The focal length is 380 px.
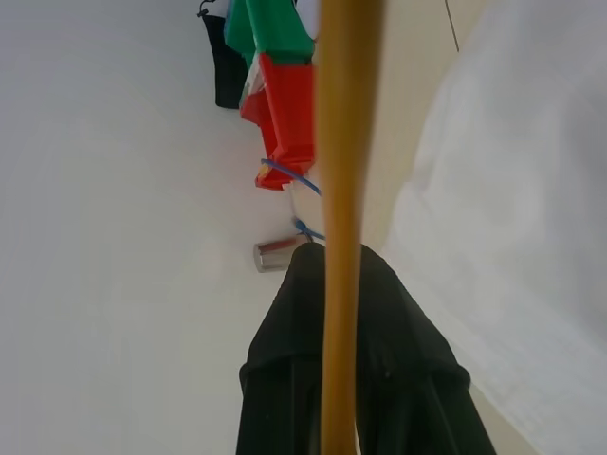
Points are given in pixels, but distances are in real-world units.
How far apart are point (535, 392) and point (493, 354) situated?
0.110ft

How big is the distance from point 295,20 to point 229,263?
1.140ft

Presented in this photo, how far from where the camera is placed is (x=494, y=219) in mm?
229

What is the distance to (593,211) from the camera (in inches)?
6.69

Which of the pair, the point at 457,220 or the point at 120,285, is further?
the point at 120,285

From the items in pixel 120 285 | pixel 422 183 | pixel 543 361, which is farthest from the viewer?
pixel 120 285

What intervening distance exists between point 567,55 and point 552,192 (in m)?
0.064

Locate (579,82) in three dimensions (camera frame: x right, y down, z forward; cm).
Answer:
(12.4, -6.6, 16.5)

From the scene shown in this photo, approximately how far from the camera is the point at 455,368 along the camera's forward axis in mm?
62

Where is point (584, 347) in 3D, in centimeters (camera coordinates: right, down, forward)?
(14.4, 6.0, 18.7)

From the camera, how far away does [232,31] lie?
553mm

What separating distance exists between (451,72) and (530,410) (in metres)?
0.223

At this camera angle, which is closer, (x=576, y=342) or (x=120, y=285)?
(x=576, y=342)

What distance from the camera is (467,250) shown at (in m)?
0.258

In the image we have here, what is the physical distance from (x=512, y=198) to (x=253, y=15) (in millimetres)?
370

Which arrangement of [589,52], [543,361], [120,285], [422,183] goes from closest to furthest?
1. [589,52]
2. [543,361]
3. [422,183]
4. [120,285]

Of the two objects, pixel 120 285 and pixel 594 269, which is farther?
pixel 120 285

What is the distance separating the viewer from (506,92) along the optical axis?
203 mm

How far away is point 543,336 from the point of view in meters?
0.209

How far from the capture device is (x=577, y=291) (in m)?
0.185

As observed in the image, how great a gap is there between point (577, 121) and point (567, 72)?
0.076 feet

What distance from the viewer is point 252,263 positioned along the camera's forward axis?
586 mm

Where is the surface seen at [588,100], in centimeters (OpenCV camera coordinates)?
(12.7, -5.8, 16.3)
